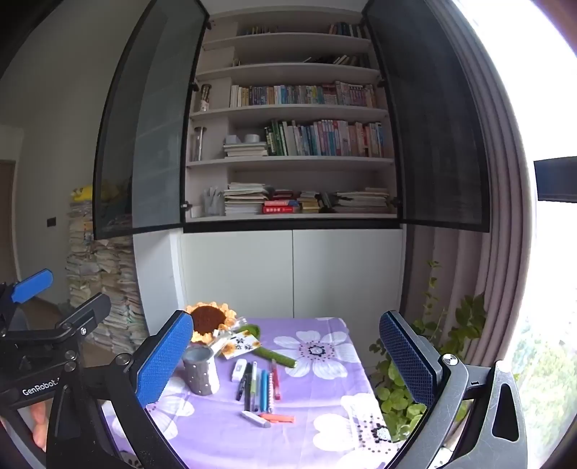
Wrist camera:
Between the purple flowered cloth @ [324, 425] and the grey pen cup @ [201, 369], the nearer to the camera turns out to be the purple flowered cloth.
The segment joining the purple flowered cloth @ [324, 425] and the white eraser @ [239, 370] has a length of 0.244 meters.
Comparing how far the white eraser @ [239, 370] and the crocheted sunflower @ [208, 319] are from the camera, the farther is the crocheted sunflower.
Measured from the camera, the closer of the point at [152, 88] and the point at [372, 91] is the point at [152, 88].
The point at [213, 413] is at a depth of 0.332 meters.
